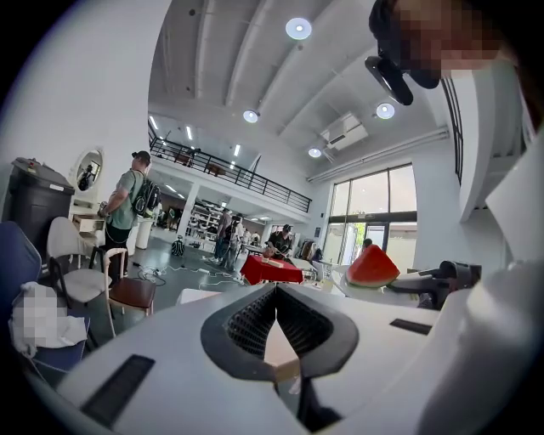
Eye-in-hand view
What's the camera depth reading for pixel (354, 240), in centimeters? Digits only. 432
Tell which is farther away: pixel (371, 270) or pixel (214, 175). pixel (214, 175)
If you measured straight from pixel (361, 241) to pixel (371, 270) with a ruler, what would you get, in centimeters? Digits only. 499
From the camera's point of view, which is nearer: pixel (257, 280) or pixel (310, 111)? pixel (257, 280)
Farther one, pixel (262, 130) or pixel (361, 241)? pixel (262, 130)
From pixel (257, 280), how far is pixel (262, 130), in centimeters? Digits only. 671
